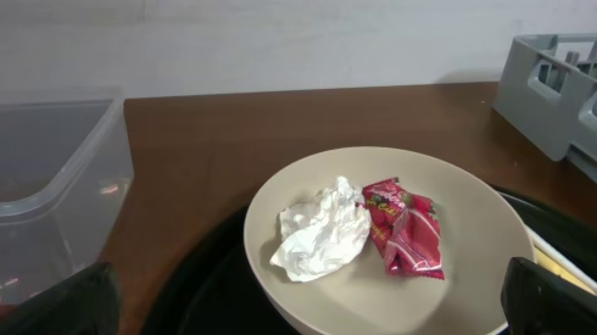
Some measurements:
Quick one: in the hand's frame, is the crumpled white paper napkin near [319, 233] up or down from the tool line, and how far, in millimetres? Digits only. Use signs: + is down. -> 111
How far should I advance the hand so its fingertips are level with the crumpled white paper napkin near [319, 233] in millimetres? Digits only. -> 154
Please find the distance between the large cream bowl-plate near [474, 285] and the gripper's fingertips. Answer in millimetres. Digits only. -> 231
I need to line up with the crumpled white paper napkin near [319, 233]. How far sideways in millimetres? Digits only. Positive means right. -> 4
